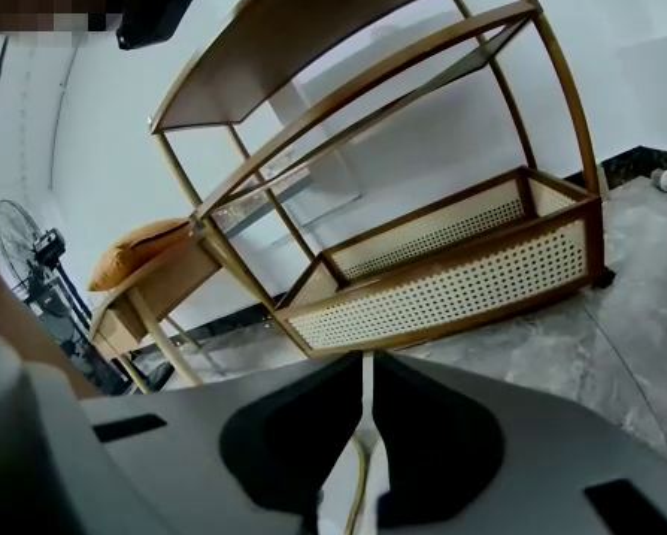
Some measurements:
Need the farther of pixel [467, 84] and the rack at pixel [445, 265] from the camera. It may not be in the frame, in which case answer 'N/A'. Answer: Pixel [467, 84] is more distant.
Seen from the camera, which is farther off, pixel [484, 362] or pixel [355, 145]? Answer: Pixel [355, 145], it's more distant.
